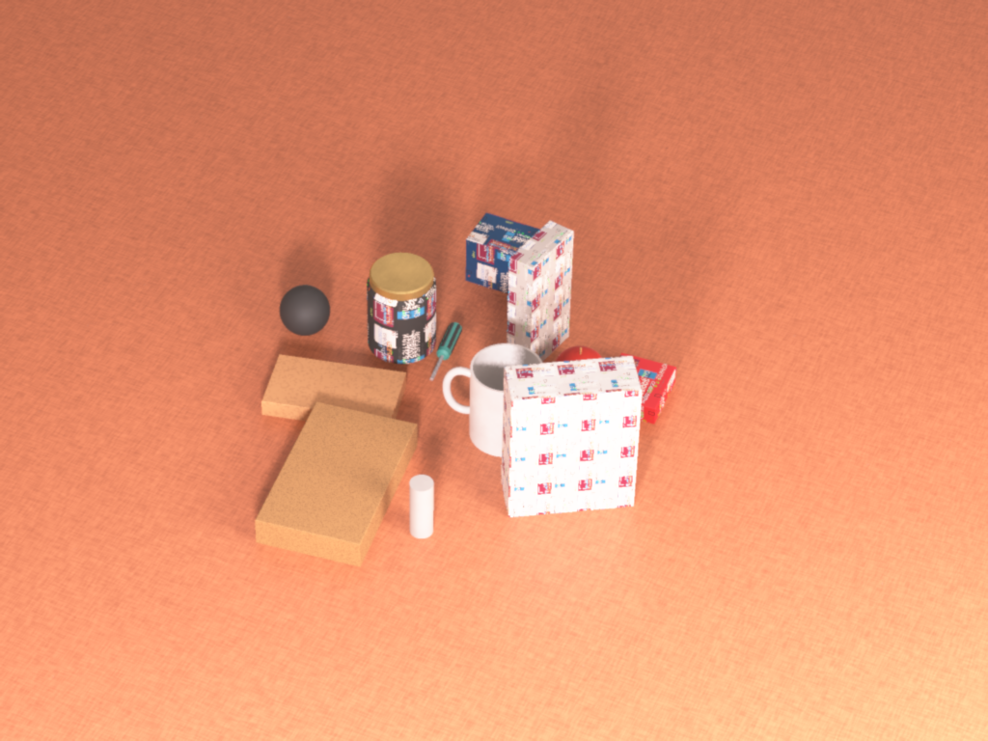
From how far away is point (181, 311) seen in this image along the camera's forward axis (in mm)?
3712

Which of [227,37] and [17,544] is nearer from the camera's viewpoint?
[17,544]

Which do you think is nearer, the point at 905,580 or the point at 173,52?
the point at 905,580

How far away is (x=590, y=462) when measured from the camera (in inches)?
133.64

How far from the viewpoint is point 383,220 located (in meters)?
3.86

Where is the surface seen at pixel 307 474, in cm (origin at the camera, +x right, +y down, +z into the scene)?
(-22.8, 12.7, 343.2)

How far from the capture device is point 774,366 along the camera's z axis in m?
3.65

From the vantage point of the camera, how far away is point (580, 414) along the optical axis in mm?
3338

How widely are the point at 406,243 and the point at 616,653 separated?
0.79 m

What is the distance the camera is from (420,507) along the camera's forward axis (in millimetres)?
3373

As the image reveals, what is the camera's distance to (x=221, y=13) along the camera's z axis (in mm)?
4216

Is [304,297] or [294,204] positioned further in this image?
[294,204]

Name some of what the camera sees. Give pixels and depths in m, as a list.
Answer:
- box (540, 290): 3.556 m

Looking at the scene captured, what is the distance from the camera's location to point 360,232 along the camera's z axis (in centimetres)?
384.0

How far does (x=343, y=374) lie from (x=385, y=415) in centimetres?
9.4

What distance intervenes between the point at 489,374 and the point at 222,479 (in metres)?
0.36

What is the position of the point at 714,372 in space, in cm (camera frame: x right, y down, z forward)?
(28.6, 0.3, 364.0)

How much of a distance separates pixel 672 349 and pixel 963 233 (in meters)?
0.48
